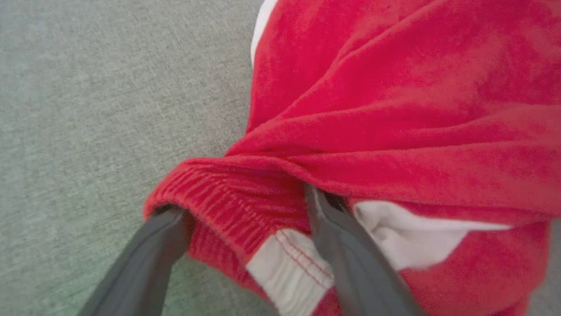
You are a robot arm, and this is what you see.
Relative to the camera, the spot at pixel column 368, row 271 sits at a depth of 3 inches.
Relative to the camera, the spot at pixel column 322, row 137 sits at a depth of 4 inches.
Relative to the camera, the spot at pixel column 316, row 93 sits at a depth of 4 inches.
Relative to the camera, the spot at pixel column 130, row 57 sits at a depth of 5 inches.
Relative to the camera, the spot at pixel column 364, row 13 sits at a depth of 5 inches.
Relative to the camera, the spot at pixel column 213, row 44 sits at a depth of 6 inches.
